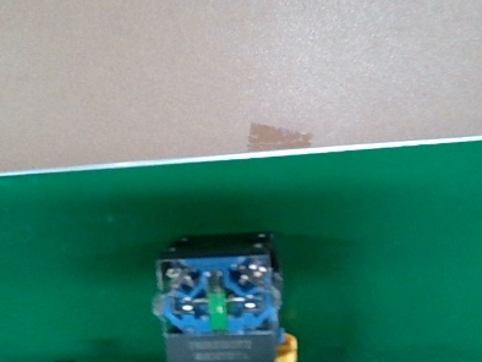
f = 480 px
Q1. How far is the point at (x=269, y=256) away from the green-capped button at (x=222, y=336)?
A1. 1.1 inches.

Q2. How far is the point at (x=384, y=199) away from the point at (x=377, y=71)?
A2. 3.4 inches.

Q3. How far is the point at (x=420, y=345) away from the point at (x=64, y=54)?
A3. 8.0 inches.

Q4. How far is the point at (x=132, y=217) away from the point at (x=464, y=226)?
A4. 4.4 inches.

Q5. How far from the camera would you say the point at (x=420, y=345) is?
A5. 6.2 inches.

Q6. Which one is more in the foreground, the point at (x=269, y=256) or the point at (x=377, y=71)?
A6. The point at (x=269, y=256).

Q7. Depth check: which is nearer the camera, the point at (x=64, y=54) or the green-capped button at (x=222, y=336)?
A7. The green-capped button at (x=222, y=336).

